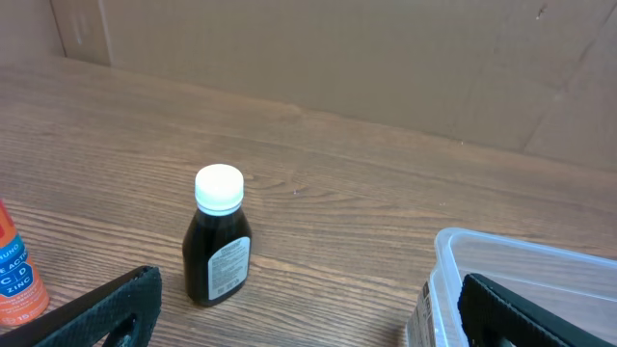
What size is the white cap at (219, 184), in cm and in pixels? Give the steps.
Physical size ≈ 3.3 cm
Opposite edges: (219, 164), (219, 215)
Size in pixels = 215 − 164 = 51 px
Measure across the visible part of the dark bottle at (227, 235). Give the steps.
Physical size ≈ 4.4 cm
Opposite edges: (187, 232), (251, 238)
Size in pixels = √((251 − 187)² + (238 − 232)²) = 64 px
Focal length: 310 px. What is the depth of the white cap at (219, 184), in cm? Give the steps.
Distance = focal length × physical size ÷ size in pixels = 310 × 3.3 ÷ 51 = 20.1 cm
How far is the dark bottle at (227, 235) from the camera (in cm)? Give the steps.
Distance = focal length × physical size ÷ size in pixels = 310 × 4.4 ÷ 64 = 21.3 cm
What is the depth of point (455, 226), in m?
0.379
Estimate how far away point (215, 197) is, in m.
0.188
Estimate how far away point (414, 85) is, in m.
0.554
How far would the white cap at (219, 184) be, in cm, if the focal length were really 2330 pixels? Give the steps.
Distance = focal length × physical size ÷ size in pixels = 2330 × 3.3 ÷ 51 = 150.8 cm
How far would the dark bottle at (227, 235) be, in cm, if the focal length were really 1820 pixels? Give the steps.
Distance = focal length × physical size ÷ size in pixels = 1820 × 4.4 ÷ 64 = 125.1 cm
